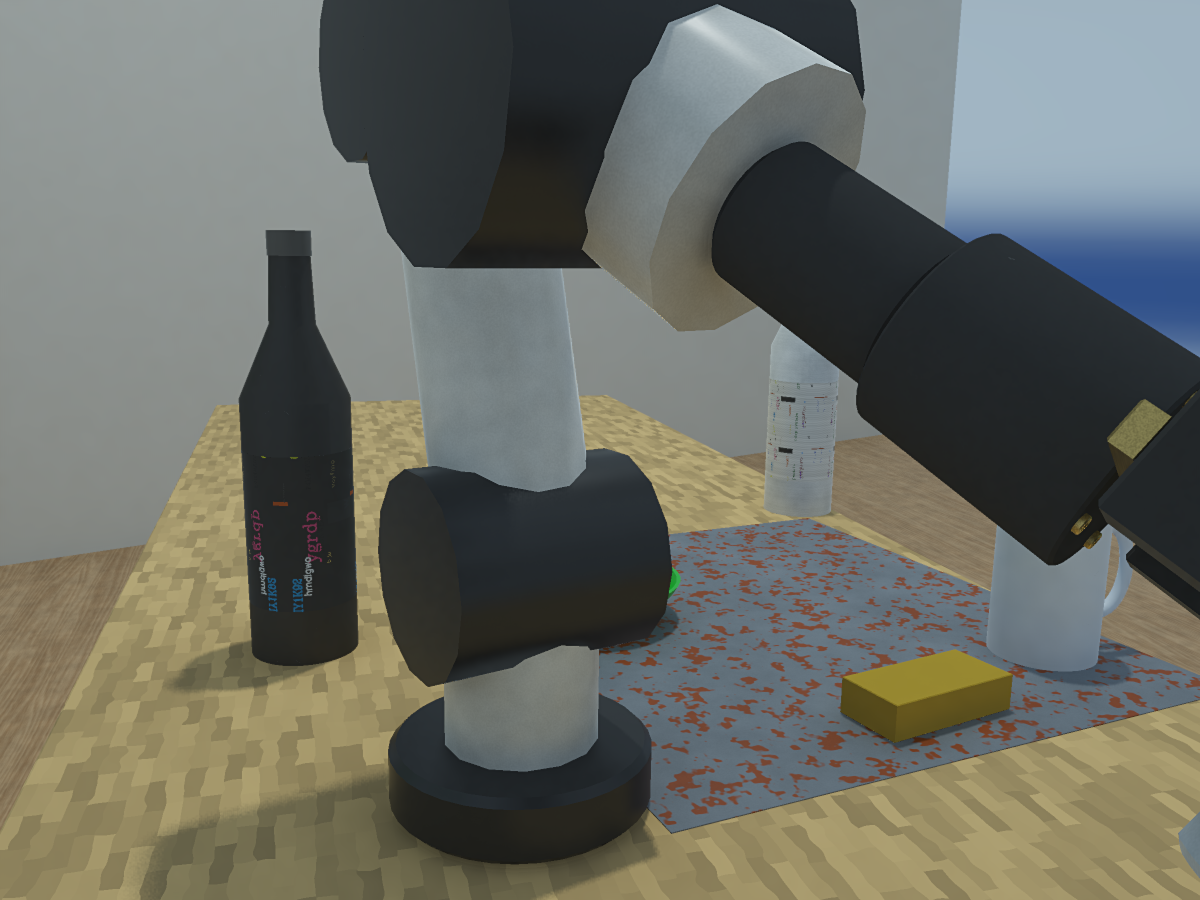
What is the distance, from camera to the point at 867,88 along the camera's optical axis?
17.285ft

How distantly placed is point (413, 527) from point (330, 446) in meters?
0.233

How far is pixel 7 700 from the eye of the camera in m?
2.325

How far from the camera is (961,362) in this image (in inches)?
8.99

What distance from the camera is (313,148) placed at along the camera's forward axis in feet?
11.944

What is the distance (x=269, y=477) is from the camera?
2.324ft

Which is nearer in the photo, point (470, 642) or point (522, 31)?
point (522, 31)

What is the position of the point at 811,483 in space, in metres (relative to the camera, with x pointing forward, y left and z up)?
(1.153, -0.234, -0.037)

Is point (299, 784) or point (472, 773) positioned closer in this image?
point (472, 773)

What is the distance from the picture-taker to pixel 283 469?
0.706m

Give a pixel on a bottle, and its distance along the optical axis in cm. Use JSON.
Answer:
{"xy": [800, 429], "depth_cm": 114.1}

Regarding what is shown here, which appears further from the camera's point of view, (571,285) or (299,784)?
(571,285)

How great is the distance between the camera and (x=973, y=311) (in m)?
0.229

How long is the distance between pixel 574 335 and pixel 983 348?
424.2cm

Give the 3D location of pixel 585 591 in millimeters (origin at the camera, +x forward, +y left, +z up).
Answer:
(502, 7, -68)

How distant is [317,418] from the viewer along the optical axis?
707 mm

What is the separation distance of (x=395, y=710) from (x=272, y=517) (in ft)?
0.523

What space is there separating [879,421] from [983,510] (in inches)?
1.25
